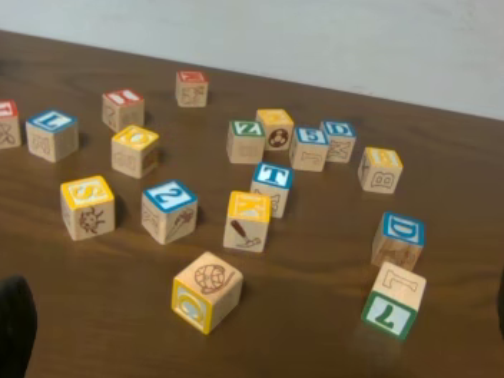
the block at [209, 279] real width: 3.7cm
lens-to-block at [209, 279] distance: 27.4cm
